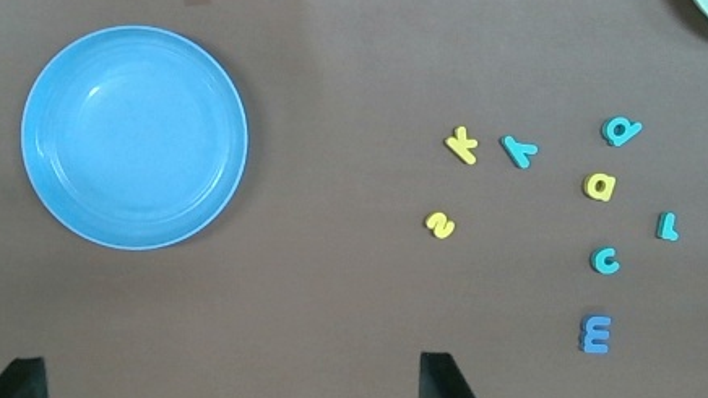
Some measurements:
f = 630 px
Let's figure out how wide the blue plate at <135, 138> is. Roughly is fine. 20 cm.
Give me the range from the camera to the blue plate at <135, 138>. Roughly is fine. 57 cm.
